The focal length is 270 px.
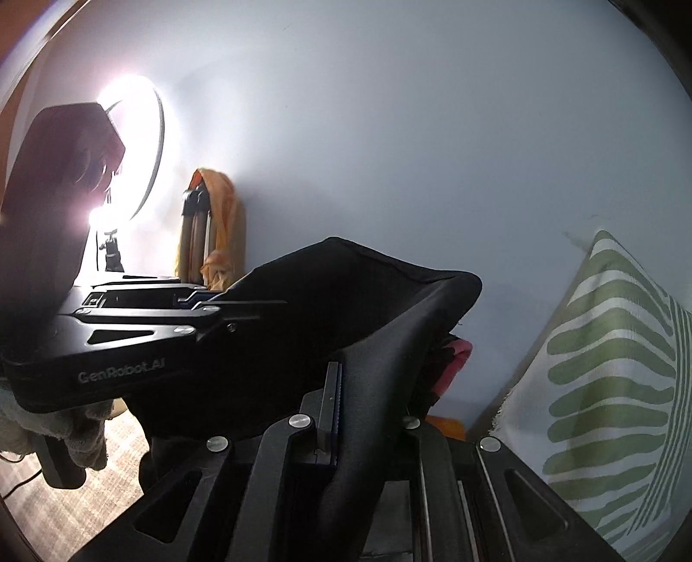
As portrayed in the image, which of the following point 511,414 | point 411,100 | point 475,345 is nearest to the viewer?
point 411,100

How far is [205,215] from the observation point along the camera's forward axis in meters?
0.292

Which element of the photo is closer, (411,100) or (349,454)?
(349,454)

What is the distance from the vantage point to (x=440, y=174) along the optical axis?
0.272 meters

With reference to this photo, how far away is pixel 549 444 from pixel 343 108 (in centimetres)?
47.3

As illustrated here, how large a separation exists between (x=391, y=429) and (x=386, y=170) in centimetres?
27.7

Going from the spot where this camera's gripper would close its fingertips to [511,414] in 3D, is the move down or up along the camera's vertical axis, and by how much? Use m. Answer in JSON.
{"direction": "down", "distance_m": 0.120}

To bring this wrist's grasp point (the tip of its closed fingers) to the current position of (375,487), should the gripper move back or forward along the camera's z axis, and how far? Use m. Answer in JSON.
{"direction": "back", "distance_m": 0.060}

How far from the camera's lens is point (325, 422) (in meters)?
0.087

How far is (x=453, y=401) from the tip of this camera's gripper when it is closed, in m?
0.344

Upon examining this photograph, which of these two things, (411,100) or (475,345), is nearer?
(411,100)

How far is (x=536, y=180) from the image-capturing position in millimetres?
246

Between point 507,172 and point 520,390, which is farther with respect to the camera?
point 520,390

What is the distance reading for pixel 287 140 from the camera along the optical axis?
28.3 cm

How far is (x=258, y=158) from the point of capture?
297 millimetres

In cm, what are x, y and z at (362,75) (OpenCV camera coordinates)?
(1.6, -26.2, 23.4)

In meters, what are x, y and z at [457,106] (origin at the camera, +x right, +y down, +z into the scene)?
(0.125, -0.220, 0.232)

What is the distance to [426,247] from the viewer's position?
31.1 centimetres

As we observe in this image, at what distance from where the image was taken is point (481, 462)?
0.057 metres

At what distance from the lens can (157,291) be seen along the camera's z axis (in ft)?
0.450

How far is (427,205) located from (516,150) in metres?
0.137

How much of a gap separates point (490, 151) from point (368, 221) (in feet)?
0.570

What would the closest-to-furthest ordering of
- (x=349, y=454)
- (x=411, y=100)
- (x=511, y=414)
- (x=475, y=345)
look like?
1. (x=349, y=454)
2. (x=411, y=100)
3. (x=511, y=414)
4. (x=475, y=345)

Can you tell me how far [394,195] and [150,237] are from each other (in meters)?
0.404

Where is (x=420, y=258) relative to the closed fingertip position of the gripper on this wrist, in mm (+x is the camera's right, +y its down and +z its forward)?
(86, -85, 188)

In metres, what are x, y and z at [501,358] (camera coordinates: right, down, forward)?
(0.227, 0.090, 0.348)

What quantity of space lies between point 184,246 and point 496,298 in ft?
1.363
